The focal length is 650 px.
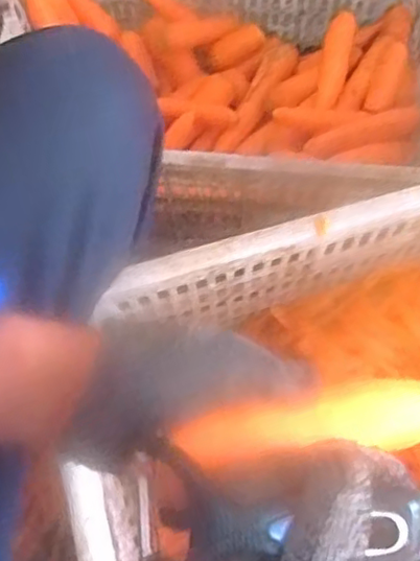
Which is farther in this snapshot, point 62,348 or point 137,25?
point 137,25

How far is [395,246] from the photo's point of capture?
66.3 centimetres

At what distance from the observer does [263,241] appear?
1.791ft

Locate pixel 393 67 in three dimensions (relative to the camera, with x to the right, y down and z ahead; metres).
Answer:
(0.219, -0.255, 0.750)

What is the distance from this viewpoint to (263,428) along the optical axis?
1.048 ft

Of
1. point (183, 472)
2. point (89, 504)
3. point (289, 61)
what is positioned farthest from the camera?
point (289, 61)

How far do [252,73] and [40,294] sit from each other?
1.956 feet

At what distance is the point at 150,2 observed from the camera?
0.89m

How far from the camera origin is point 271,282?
654mm

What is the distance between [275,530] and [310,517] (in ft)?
0.10

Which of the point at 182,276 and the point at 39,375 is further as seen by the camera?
the point at 182,276

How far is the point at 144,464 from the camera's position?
309 mm

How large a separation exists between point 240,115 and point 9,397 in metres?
0.59

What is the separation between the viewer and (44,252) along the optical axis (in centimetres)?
39.6

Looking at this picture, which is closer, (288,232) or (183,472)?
(183,472)

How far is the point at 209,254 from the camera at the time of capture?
54.2 centimetres

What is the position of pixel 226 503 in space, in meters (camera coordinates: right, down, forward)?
(0.007, 0.094, 0.282)

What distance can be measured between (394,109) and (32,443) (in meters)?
0.60

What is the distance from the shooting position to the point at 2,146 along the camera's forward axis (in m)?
0.41

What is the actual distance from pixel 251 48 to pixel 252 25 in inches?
1.28

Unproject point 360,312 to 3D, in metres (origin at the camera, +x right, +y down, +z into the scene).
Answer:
(0.173, 0.037, 0.736)

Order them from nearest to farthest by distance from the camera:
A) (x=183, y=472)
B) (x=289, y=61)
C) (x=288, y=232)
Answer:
1. (x=183, y=472)
2. (x=288, y=232)
3. (x=289, y=61)

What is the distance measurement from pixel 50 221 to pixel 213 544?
0.693ft
